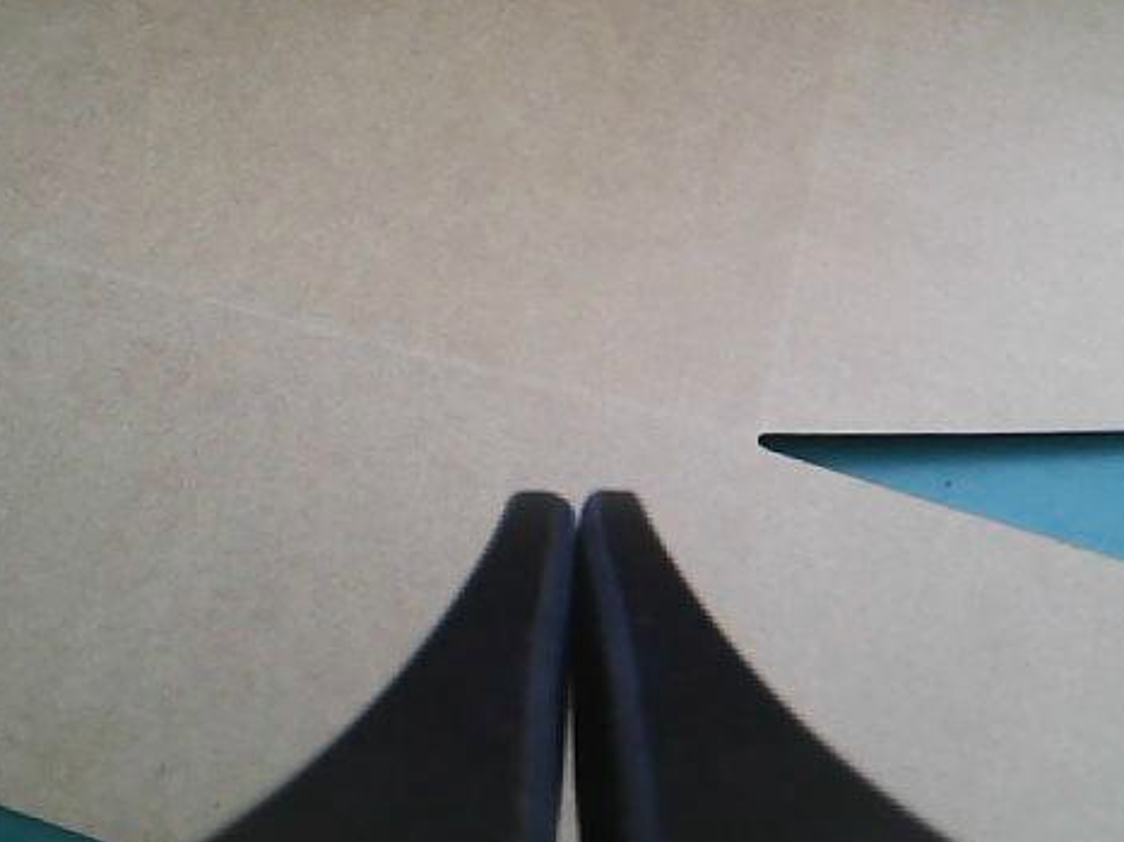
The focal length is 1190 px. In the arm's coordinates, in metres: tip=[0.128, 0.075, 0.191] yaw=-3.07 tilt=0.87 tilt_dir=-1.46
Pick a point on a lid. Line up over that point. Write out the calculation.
Lid: pixel (398, 104)
Spot straight below the gripper: (582, 734)
Offset right in the image ≈ -0.047 m
Offset up in the image ≈ 0.143 m
Image right, in the arm's axes = (cos(yaw), sin(yaw)) = (cos(-3.07), sin(-3.07)) = (-0.997, -0.072)
Image up, in the arm's axes = (-sin(yaw), cos(yaw)) = (0.072, -0.997)
Move = offset right × image right + offset up × image up = -0.047 × (-0.997, -0.072) + 0.143 × (0.072, -0.997) = (0.057, -0.139) m
New position = tip + move = (0.128, 0.075) + (0.057, -0.139) = (0.185, -0.064) m
Length of the move = √(0.057² + (-0.139)²) = 0.150 m
Lined up before the move (within 0.02 m)? 0.150 ≥ 0.02, so no
